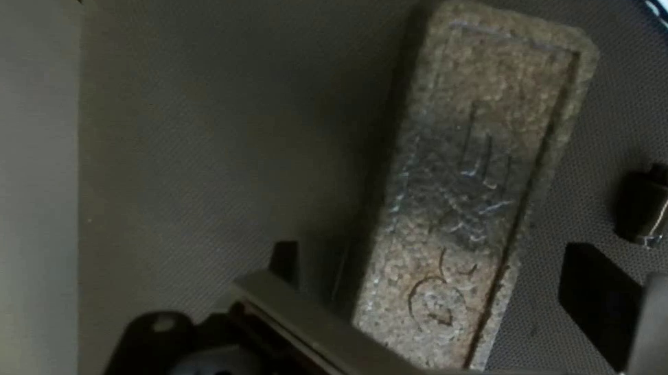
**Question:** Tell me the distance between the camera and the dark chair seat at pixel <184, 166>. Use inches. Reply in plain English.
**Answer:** Seen from the camera, the dark chair seat at pixel <184, 166> lies at a depth of 7.0 inches.

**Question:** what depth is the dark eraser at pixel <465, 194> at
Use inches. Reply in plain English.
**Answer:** Measured from the camera, the dark eraser at pixel <465, 194> is 6.2 inches away.

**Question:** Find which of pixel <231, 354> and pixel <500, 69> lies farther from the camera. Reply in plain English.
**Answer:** When pixel <231, 354> and pixel <500, 69> are compared by camera distance, the farther is pixel <500, 69>.

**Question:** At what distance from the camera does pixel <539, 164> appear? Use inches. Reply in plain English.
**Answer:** Pixel <539, 164> is at a depth of 6.1 inches.

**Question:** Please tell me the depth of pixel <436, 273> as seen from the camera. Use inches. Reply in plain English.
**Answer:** The distance from the camera to pixel <436, 273> is 6.5 inches.

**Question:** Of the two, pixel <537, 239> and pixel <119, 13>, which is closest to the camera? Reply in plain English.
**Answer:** Between pixel <537, 239> and pixel <119, 13>, the lens is nearest to pixel <119, 13>.

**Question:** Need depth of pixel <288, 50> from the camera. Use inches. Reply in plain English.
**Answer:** The depth at pixel <288, 50> is 6.5 inches.

